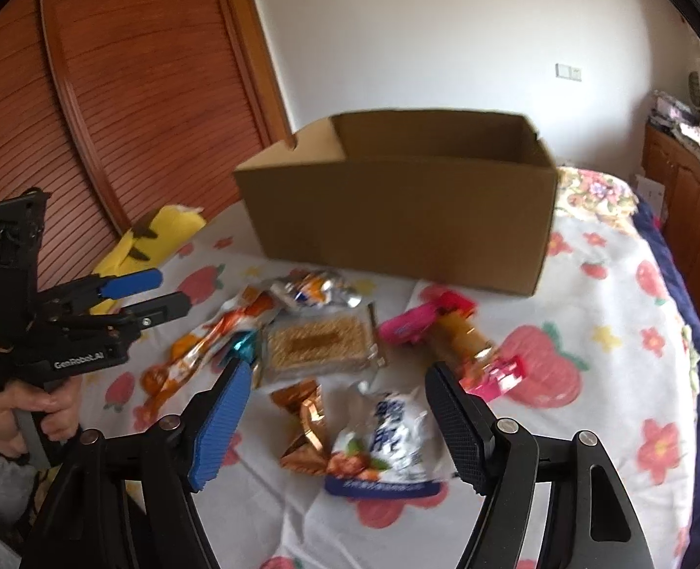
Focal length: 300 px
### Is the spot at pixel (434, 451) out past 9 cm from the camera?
Yes.

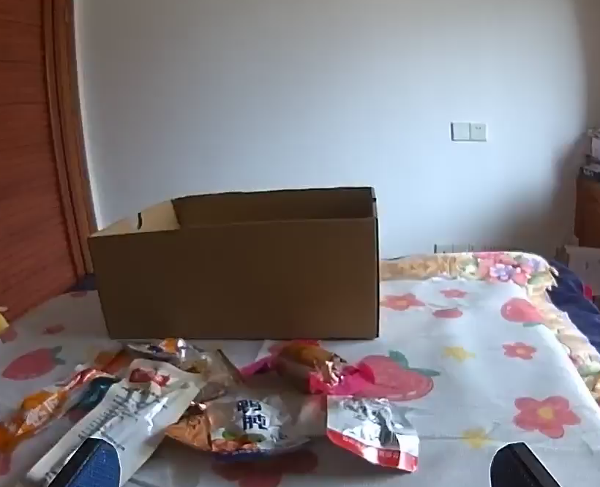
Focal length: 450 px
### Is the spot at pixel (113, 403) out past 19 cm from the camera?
Yes.

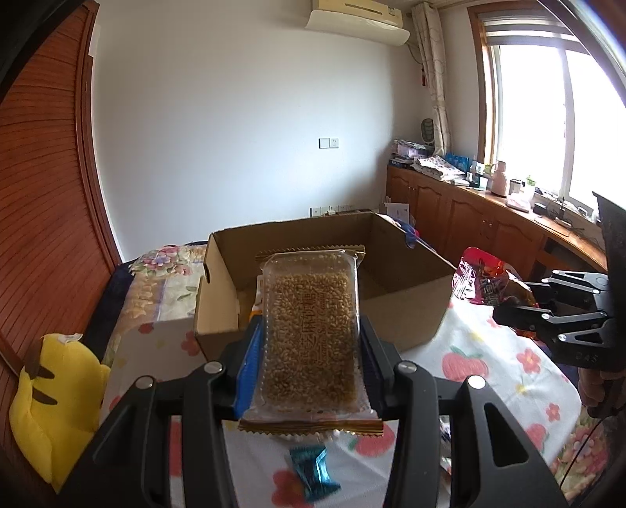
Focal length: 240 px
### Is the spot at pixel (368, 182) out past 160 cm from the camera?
Yes.

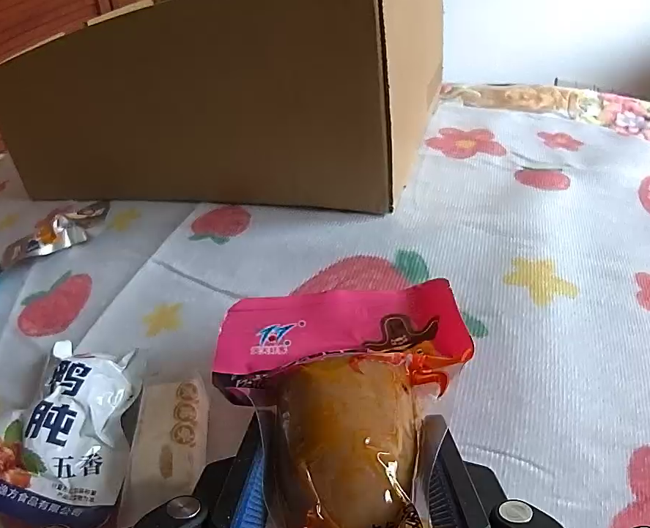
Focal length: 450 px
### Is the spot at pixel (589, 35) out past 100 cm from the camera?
Yes.

